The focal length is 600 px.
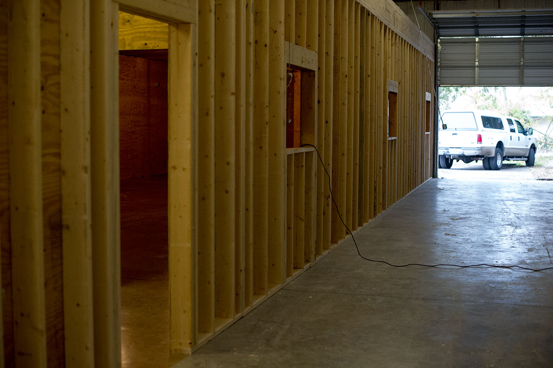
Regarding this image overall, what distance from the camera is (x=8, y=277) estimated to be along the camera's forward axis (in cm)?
293

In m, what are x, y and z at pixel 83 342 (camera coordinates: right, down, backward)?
(-1.00, 0.83, -3.13)

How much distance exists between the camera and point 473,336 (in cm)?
450

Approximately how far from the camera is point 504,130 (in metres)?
21.0

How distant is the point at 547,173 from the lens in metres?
20.2

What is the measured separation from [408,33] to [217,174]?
9.42 meters

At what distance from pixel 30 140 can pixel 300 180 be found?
3.93 metres

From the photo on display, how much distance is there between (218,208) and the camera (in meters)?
4.76

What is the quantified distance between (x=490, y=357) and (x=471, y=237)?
4.56 m

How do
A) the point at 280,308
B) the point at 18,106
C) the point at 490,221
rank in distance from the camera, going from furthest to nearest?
the point at 490,221 → the point at 280,308 → the point at 18,106

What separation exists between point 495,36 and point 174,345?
55.1 ft

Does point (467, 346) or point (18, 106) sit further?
point (467, 346)

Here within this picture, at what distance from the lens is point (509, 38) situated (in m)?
18.1

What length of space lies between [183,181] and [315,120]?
3.05m

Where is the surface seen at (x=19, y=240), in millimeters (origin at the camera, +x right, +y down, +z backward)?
(-1249, 276, -2914)

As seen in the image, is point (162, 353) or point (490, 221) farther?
point (490, 221)

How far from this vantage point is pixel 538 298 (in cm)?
554

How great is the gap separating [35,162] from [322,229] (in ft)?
16.0

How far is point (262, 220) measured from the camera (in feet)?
18.1

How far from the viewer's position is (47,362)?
3.06 meters

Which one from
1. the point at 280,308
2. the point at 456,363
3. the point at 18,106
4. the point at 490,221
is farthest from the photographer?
the point at 490,221

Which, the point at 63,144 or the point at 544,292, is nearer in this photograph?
the point at 63,144

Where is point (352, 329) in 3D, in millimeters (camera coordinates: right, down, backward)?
(594, 1135, -4672)
